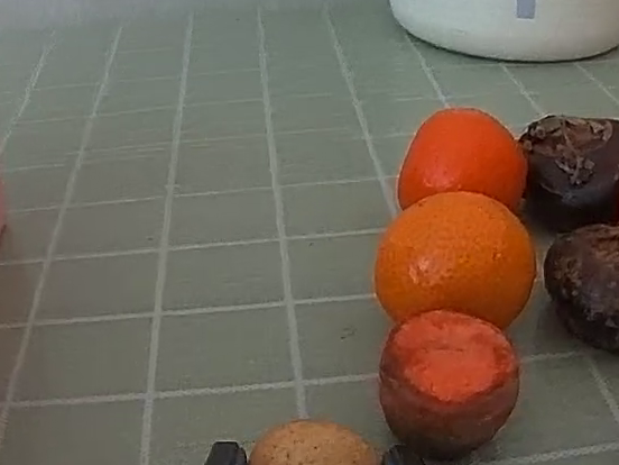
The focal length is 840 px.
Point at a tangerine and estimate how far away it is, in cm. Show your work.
Pixel: (456, 251)
Endpoints: (376, 253), (534, 263)
Apparent size = √((534 - 376)² + (263 - 253)²) = 158 px
Real size ≈ 3.8 cm
Distance from the camera = focal length × real size / apparent size = 840 × 3.8 / 158 = 20.2 cm
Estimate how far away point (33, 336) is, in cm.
22.4
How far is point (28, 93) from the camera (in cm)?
37.7
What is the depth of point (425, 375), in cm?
16.8
